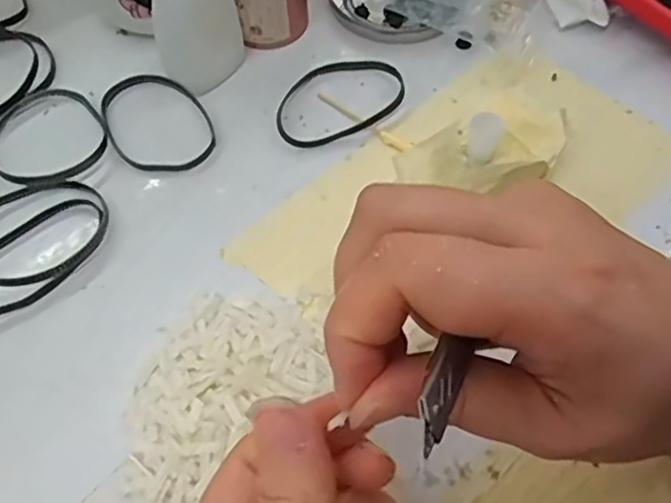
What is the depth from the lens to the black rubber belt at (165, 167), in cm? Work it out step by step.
Edge pixels: (101, 122), (212, 122)
Real span parallel to the image plane: about 5.5 cm
Apparent span = 212 - 101 = 111 px
Focal length: about 650 px
Distance from the camera = focal length * real span / apparent span = 650 * 5.5 / 111 = 32.2 cm
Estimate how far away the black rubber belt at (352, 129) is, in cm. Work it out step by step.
Edge pixels: (275, 124), (403, 78)
Real span parallel to the image plane: about 6.9 cm
Apparent span = sqrt((403 - 275)^2 + (124 - 78)^2) = 136 px
Distance from the camera = focal length * real span / apparent span = 650 * 6.9 / 136 = 33.0 cm
